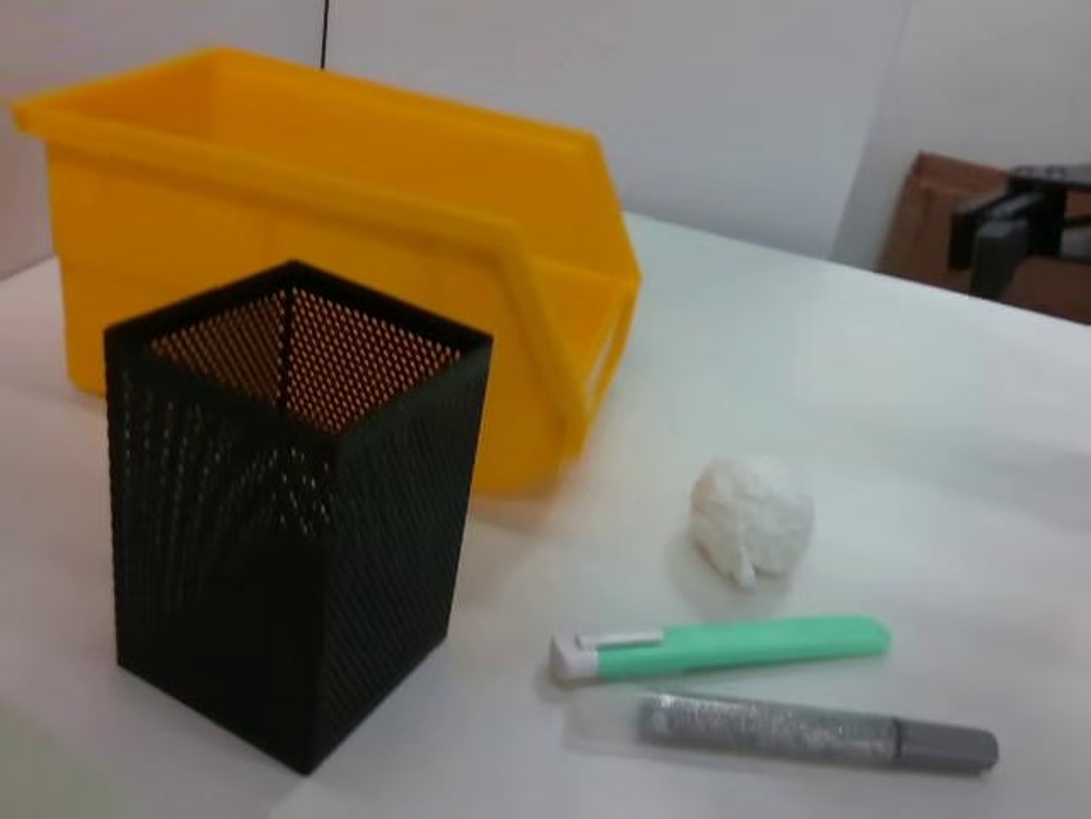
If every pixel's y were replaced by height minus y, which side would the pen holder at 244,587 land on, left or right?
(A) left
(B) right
A

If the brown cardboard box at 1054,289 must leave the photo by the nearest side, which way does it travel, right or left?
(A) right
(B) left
A

